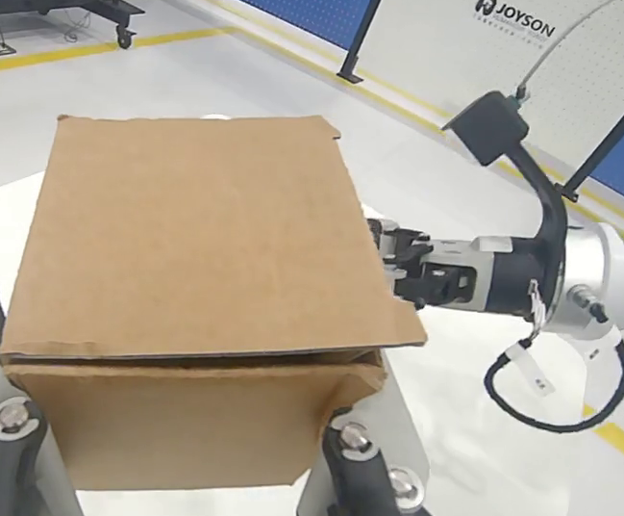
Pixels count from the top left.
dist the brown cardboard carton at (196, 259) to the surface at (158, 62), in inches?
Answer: 99.9in
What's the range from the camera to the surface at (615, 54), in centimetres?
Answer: 255.5cm
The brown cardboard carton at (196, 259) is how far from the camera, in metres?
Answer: 0.101m
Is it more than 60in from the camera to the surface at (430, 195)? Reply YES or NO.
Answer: YES
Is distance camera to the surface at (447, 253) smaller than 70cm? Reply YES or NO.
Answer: YES
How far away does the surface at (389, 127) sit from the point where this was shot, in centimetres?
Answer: 274.3cm
